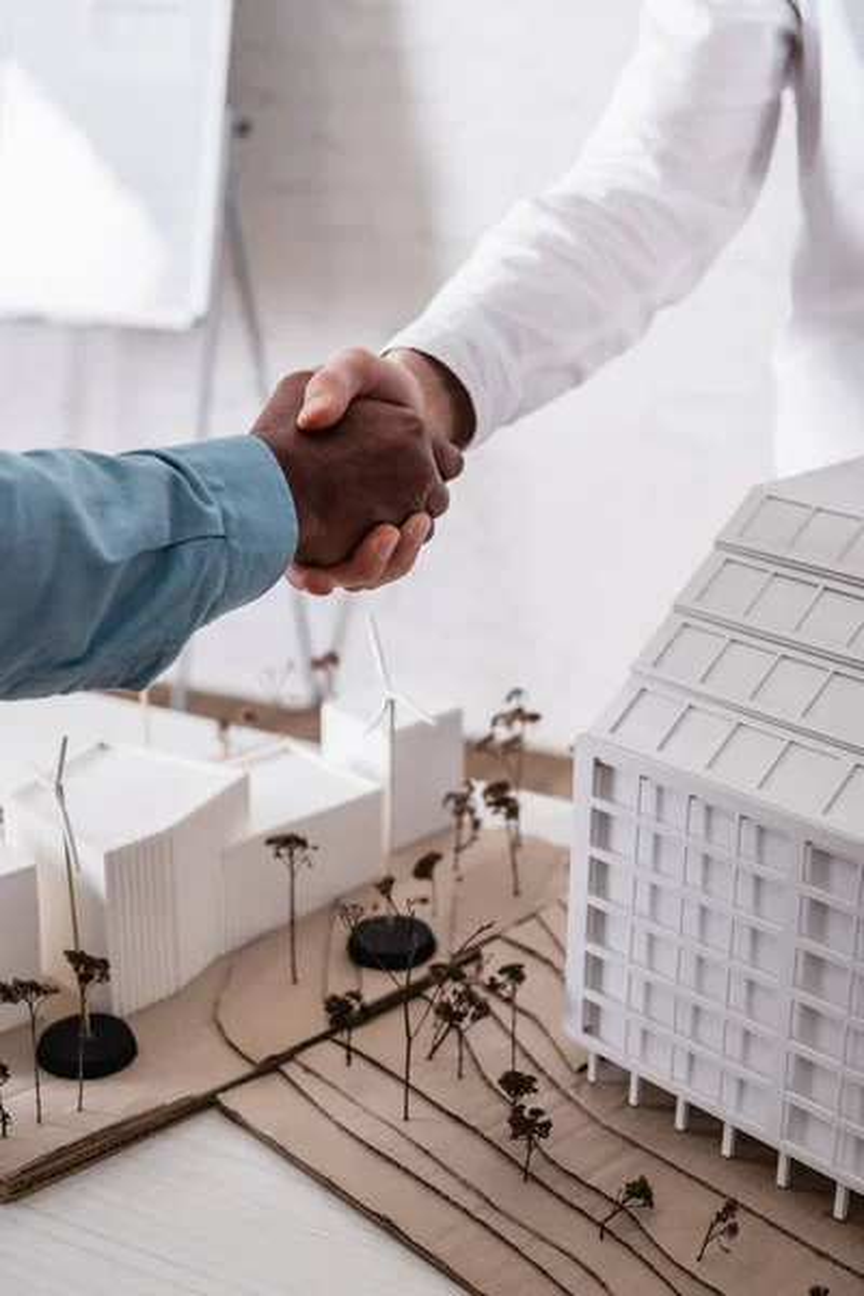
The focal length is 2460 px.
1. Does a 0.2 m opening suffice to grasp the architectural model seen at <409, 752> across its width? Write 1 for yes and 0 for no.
1
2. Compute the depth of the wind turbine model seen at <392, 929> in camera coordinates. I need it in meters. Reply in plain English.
Looks like 1.30 m.
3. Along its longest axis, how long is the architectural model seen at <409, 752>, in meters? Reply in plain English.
0.09 m.
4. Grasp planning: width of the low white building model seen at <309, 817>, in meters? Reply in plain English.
0.10 m or so.
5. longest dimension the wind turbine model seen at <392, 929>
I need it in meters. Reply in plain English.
It comes to about 0.18 m.
